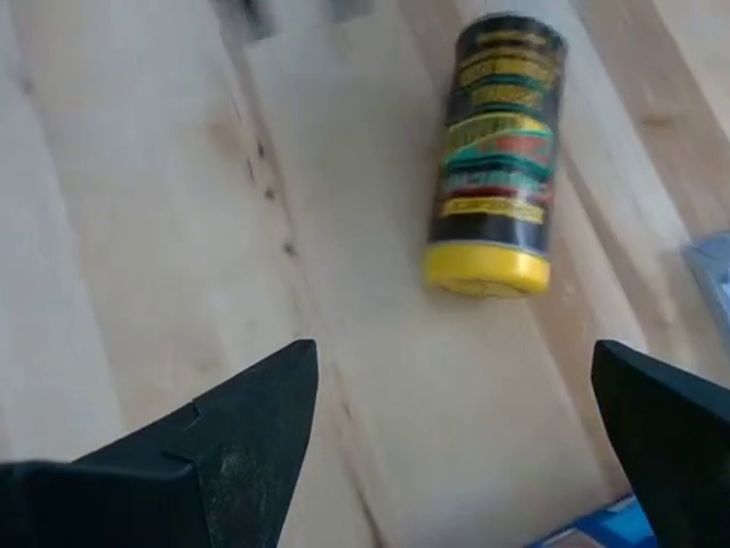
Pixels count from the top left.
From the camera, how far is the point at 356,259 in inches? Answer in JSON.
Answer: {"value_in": 8.8}
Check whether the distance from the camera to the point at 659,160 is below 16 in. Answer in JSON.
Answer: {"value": true}
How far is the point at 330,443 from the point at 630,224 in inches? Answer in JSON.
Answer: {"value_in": 6.7}
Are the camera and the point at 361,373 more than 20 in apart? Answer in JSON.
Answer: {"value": false}
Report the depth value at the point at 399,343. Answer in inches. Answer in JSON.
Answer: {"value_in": 8.5}
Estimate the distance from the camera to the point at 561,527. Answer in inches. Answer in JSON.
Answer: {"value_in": 7.7}
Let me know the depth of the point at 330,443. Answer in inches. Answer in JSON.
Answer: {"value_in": 8.1}
